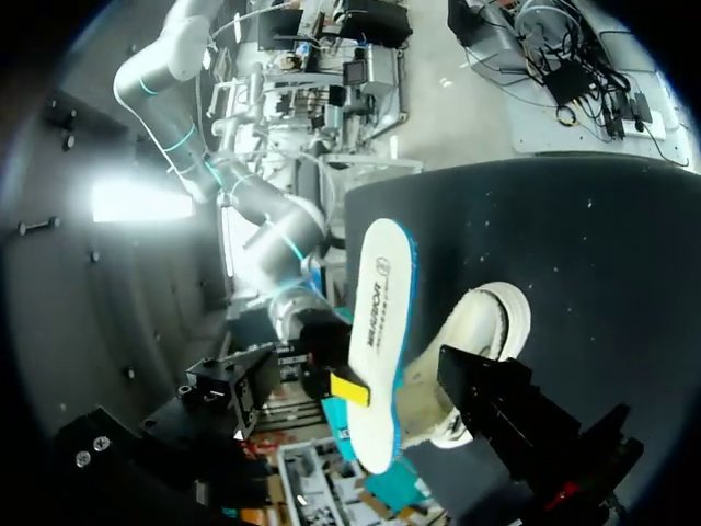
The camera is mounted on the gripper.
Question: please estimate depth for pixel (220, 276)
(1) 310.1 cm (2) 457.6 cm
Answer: 2

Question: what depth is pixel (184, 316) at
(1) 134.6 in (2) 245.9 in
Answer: 1

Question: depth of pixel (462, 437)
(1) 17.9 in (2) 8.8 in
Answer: 2

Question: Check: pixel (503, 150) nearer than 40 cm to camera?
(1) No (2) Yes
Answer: 1

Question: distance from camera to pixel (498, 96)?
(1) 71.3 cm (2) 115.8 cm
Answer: 1

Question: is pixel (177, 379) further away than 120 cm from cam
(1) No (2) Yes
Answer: 2

